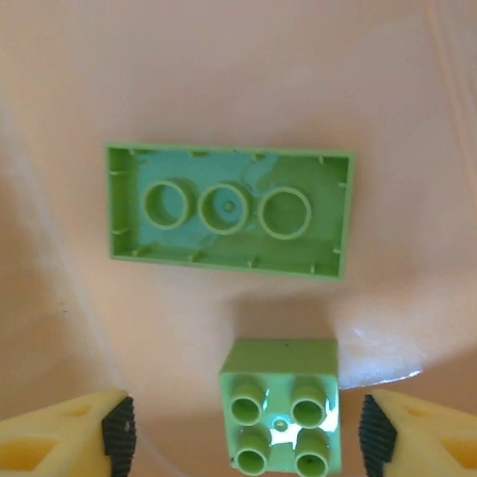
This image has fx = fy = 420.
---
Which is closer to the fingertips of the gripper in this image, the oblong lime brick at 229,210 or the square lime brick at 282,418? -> The square lime brick.
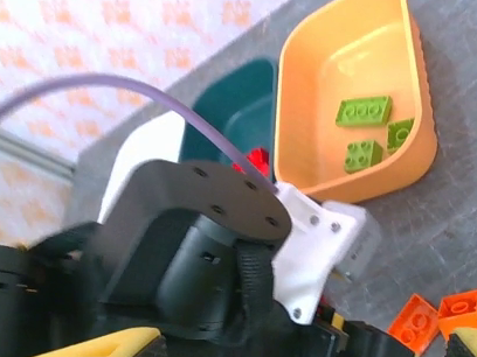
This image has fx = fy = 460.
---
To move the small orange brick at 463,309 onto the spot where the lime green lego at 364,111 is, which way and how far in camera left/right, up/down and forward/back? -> 52 mm to the left, 171 mm up and 163 mm forward.
